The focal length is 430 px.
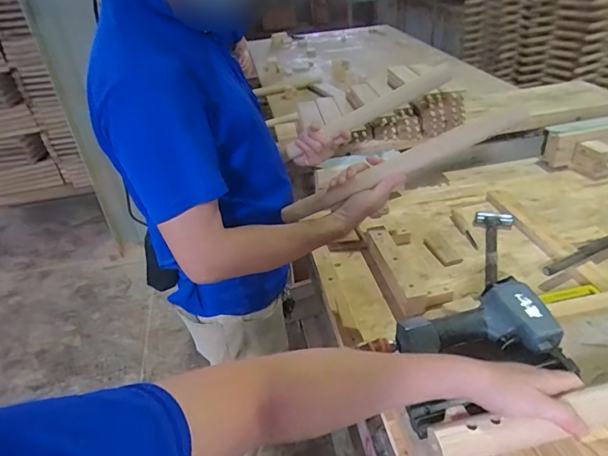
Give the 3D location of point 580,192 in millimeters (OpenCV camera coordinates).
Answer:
(746, -97, 1155)

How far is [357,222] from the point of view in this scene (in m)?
0.766

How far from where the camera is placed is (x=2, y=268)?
2166 mm

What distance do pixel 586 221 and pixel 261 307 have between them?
0.820 metres

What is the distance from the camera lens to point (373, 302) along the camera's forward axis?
90.9cm

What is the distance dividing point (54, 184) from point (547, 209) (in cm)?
244.0

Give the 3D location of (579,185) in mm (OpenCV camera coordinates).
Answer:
(764, -118, 1188)

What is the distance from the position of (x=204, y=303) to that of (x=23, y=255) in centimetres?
193.1

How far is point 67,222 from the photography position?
247.7 cm

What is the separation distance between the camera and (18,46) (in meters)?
1.743

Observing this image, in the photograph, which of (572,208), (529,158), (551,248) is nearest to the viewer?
(551,248)

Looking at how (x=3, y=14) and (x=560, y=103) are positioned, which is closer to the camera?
(x=560, y=103)

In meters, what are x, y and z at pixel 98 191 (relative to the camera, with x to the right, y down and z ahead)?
(-1.178, -0.209, 2.457)

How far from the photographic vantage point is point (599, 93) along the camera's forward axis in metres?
1.381

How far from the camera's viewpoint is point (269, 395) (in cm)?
35.5

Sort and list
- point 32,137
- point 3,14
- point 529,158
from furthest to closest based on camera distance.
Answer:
1. point 32,137
2. point 3,14
3. point 529,158

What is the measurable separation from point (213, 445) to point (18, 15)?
1.817 m

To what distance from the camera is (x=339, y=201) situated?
76.4cm

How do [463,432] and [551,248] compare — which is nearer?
[463,432]

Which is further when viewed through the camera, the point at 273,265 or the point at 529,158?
the point at 529,158

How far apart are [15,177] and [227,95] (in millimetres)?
2230

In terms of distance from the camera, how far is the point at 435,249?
39.81 inches

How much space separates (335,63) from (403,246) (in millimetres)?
1412
